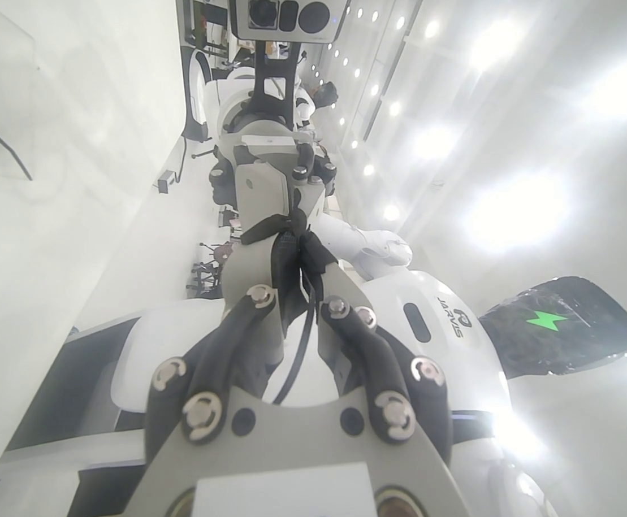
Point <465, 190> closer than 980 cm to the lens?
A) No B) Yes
B
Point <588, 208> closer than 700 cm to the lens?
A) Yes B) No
A
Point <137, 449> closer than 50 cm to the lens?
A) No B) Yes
B
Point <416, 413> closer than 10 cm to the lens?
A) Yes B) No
A
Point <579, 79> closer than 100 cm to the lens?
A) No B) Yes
A
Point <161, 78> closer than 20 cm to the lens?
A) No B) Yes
A
